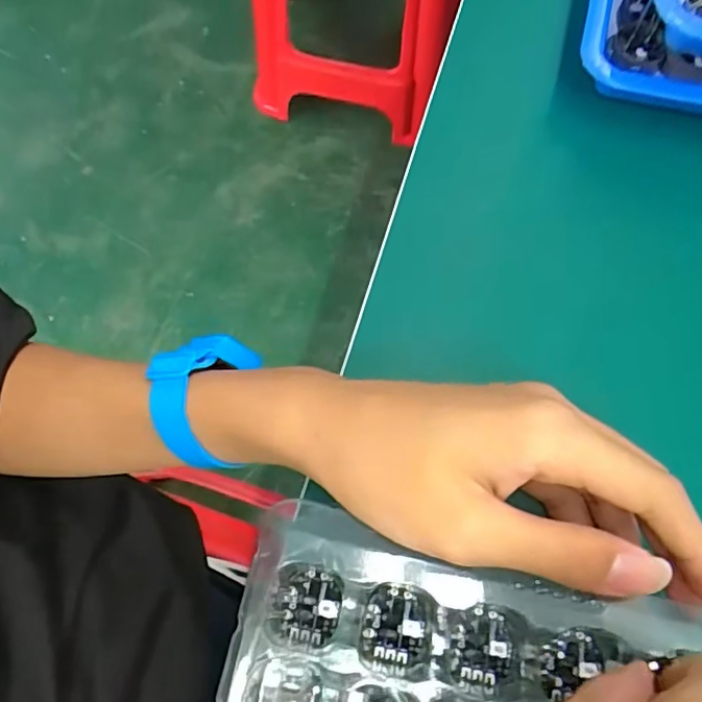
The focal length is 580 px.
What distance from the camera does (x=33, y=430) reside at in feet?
0.951

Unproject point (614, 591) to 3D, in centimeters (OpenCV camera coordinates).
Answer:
(8.5, 7.8, 18.9)

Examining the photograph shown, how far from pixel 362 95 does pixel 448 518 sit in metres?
0.963

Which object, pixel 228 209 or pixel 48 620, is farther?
pixel 228 209

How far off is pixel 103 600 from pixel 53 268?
84.3 centimetres

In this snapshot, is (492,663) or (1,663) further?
(1,663)

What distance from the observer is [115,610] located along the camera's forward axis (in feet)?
1.050

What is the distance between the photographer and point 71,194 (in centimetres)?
107.3

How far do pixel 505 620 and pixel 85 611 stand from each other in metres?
0.226

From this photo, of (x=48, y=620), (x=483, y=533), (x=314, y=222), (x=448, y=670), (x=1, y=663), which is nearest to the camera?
(x=483, y=533)

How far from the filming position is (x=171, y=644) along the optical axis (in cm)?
33.1

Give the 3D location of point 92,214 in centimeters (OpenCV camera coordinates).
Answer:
(-47.6, -25.1, 106.5)

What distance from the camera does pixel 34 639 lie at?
28.1cm

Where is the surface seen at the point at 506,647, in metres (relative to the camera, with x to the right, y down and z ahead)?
(0.056, 0.106, 0.207)

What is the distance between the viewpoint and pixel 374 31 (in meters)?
1.210

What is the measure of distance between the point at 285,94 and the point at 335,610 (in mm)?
1014

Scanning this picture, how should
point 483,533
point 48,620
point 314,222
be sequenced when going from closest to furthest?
point 483,533, point 48,620, point 314,222

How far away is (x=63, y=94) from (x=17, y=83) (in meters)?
0.164

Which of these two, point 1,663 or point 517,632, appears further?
point 1,663

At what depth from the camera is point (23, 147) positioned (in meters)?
1.088

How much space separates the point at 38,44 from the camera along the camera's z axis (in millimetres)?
1129

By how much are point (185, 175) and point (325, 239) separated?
12.34 inches

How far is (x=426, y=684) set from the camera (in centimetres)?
20.6
